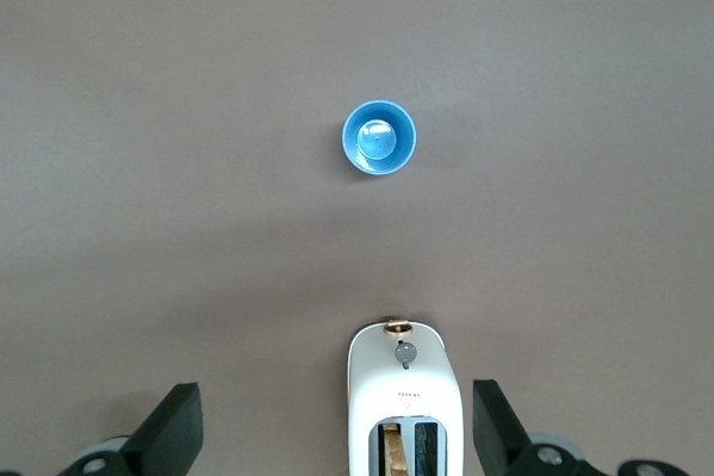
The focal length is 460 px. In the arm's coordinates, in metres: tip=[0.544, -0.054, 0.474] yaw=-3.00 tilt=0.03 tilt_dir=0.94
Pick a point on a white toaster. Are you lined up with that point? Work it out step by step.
White toaster: at (403, 385)
Spot straight below the gripper: (363, 217)
Offset right in the image ≈ 0.045 m
Offset up in the image ≈ -0.169 m
Image right, in the arm's axes = (cos(yaw), sin(yaw)) = (cos(-3.00), sin(-3.00)) = (-0.990, -0.141)
Image up, in the arm's axes = (-sin(yaw), cos(yaw)) = (0.141, -0.990)
Move = offset right × image right + offset up × image up = 0.045 × (-0.990, -0.141) + (-0.169) × (0.141, -0.990) = (-0.068, 0.161) m
Target = tip + move = (0.544, -0.054) + (-0.068, 0.161) = (0.476, 0.107) m
Distance to move = √((-0.068)² + 0.161²) = 0.175 m
Lined up (within 0.02 m)? 0.175 ≥ 0.02, so no
